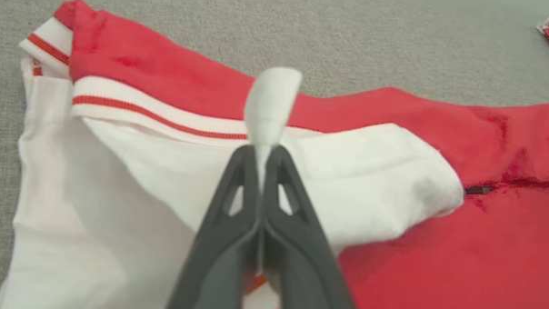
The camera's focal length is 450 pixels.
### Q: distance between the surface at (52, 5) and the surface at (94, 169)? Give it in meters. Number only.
0.126

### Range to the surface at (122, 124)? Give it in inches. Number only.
5.7

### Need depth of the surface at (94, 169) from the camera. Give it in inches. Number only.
6.3

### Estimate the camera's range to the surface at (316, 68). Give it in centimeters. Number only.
28.0

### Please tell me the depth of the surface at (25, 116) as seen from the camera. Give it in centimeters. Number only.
18.1

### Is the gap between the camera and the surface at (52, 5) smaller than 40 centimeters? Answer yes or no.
yes

